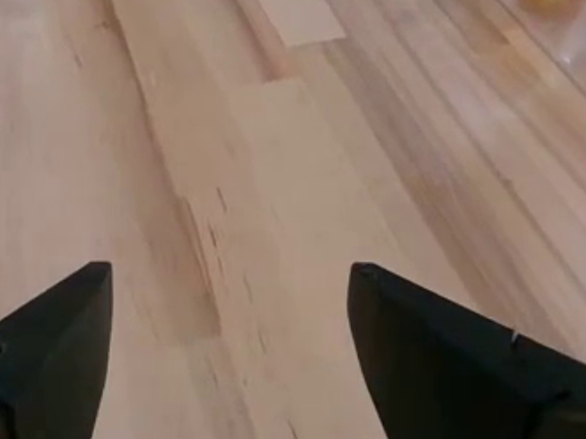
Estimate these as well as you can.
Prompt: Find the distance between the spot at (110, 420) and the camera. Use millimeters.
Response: ~213 mm

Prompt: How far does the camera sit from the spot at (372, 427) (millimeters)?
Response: ~232 mm

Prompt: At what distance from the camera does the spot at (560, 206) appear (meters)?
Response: ~0.310 m

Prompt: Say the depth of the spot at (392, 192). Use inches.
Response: ~11.7 in

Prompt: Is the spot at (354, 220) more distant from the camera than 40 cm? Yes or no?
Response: No

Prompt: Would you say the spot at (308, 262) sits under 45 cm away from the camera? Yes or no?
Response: Yes

